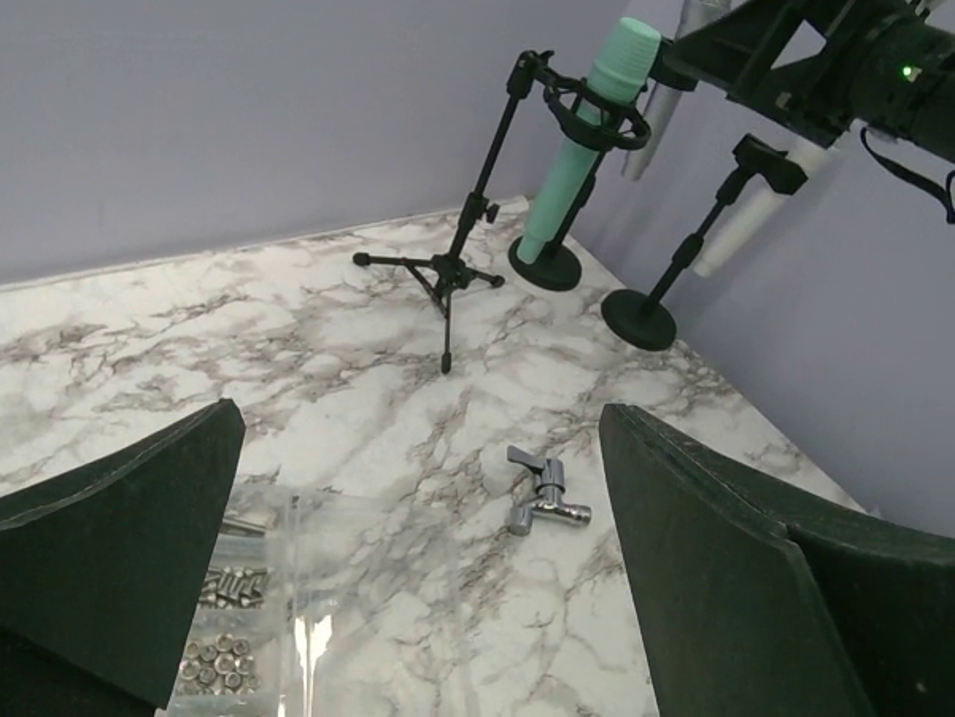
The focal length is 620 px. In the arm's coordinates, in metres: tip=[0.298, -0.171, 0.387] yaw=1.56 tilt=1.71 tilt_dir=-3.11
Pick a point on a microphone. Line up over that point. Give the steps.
Microphone: pixel (580, 153)
Spot straight below the gripper: below the picture
Offset right in the picture ≈ 0.150 m
Offset up in the picture ≈ 0.413 m
Picture right, in the arm's axes = (cos(yaw), sin(yaw)) = (cos(1.56), sin(1.56)) = (0.011, 1.000)
Picture up, in the arm's axes = (-sin(yaw), cos(yaw)) = (-1.000, 0.011)
Move = offset right * picture right + offset up * picture up = 0.150 * (0.011, 1.000) + 0.413 * (-1.000, 0.011) = (-0.411, 0.155) m
Target = tip + move = (0.298, -0.171) + (-0.411, 0.155) = (-0.113, -0.016) m
Distance to move = sqrt((-0.411)^2 + 0.155^2) = 0.439 m
Lined up before moving (within 0.02 m)? 0.439 >= 0.02, so no
